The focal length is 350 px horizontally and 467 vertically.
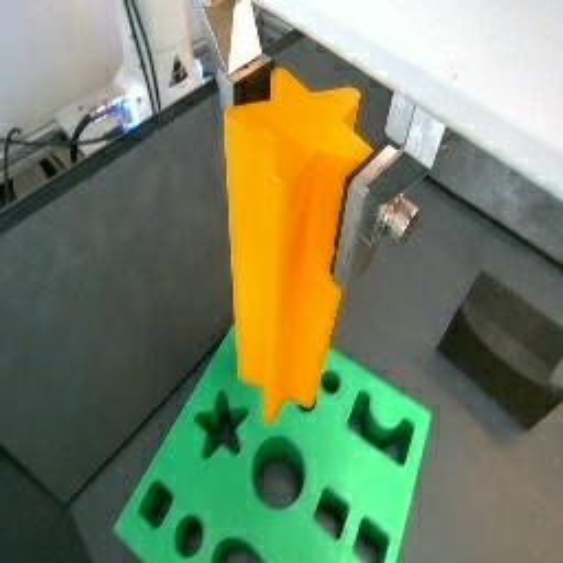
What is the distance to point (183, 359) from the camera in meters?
0.429

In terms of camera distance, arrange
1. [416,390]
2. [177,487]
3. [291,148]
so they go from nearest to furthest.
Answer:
[291,148], [177,487], [416,390]

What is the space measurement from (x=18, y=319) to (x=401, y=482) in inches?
15.45

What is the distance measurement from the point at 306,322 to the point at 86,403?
0.306m

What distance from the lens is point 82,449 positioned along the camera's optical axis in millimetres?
371

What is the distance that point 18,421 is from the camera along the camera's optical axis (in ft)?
1.114

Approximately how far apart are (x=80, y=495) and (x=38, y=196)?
0.248 metres

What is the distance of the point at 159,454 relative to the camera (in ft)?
1.128

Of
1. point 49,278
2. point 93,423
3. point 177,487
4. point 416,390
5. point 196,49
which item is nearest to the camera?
point 177,487

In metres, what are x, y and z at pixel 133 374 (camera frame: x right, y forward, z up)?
(-0.164, 0.397, -0.079)

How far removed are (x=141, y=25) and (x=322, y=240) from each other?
49.2 centimetres

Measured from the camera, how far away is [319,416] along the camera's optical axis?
0.360 metres

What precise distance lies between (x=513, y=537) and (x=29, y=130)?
0.958 meters

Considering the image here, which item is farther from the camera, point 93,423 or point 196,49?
point 196,49

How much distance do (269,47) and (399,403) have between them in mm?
404

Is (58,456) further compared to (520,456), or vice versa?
(520,456)

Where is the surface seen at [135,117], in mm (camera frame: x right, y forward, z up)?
(-238, 583, 213)

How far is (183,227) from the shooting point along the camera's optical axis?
42.5 cm

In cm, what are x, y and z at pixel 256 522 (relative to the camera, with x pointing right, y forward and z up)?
(-1.7, 31.4, -16.4)

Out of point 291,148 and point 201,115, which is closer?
point 291,148

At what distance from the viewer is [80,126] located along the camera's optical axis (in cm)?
62.5

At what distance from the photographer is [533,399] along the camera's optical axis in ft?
1.233

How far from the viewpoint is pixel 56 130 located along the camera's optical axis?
71.2cm
